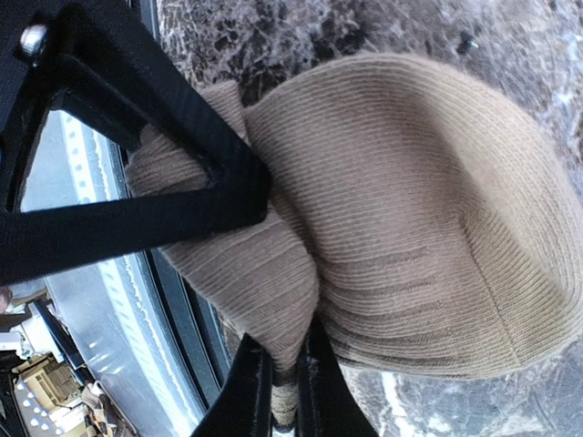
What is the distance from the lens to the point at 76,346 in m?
0.51

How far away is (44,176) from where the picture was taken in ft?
0.78

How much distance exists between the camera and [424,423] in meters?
0.09

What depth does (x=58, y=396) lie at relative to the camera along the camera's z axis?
2.92m

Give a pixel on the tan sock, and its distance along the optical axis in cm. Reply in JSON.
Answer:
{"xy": [428, 210], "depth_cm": 6.3}

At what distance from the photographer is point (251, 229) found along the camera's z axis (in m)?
0.07

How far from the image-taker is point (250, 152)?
0.236 ft

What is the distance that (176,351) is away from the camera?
17.3 centimetres

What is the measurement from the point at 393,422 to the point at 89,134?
0.652 ft

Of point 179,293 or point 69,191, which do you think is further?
point 69,191

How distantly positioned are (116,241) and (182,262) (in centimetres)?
2.3

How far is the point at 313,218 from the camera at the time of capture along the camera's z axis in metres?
0.07

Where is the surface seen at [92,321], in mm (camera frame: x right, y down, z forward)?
(-205, 111, 282)

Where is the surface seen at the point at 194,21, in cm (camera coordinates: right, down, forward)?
(-2.9, -6.6, 8.7)

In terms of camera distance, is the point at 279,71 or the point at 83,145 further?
the point at 83,145

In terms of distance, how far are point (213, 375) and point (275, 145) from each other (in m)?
0.14

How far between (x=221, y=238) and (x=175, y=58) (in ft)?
0.23

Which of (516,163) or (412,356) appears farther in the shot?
(412,356)
